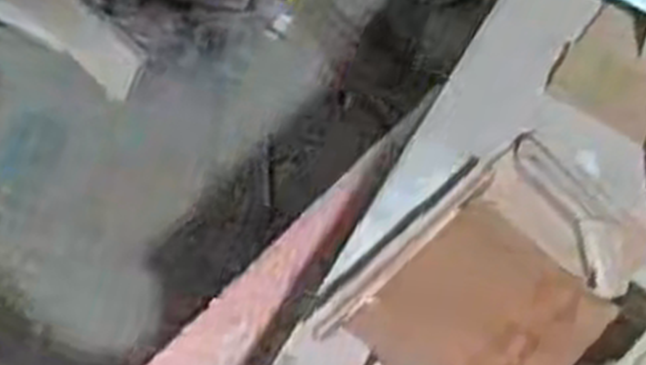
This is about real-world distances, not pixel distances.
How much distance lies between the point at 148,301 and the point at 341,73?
1.382 feet

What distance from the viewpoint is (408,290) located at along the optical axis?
24.23 inches

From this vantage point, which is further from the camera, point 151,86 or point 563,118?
point 151,86

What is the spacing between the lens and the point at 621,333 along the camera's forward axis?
582 mm

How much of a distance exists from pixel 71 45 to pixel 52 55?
2.9 centimetres

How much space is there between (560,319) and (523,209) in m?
0.075

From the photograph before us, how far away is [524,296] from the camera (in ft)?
1.996

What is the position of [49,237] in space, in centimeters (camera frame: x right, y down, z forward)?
(-34.7, 7.0, 154.4)

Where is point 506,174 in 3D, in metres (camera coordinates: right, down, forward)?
(0.101, -0.004, 0.658)

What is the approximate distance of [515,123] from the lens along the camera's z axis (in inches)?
26.84

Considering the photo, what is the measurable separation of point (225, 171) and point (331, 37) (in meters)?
0.245

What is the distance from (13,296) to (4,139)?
0.831 feet

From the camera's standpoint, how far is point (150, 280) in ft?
4.902

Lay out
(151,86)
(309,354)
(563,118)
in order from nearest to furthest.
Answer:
(309,354) → (563,118) → (151,86)

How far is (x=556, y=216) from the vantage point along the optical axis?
25.39 inches

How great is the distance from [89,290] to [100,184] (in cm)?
15.9

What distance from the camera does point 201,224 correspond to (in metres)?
1.534

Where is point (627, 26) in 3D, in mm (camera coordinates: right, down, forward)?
(175, -90, 693)

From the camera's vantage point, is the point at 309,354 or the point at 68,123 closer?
the point at 309,354

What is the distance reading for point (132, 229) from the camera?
1540 mm

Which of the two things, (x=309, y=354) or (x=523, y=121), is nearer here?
(x=309, y=354)

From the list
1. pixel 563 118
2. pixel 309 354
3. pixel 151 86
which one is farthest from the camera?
pixel 151 86

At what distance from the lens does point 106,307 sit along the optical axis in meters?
1.477
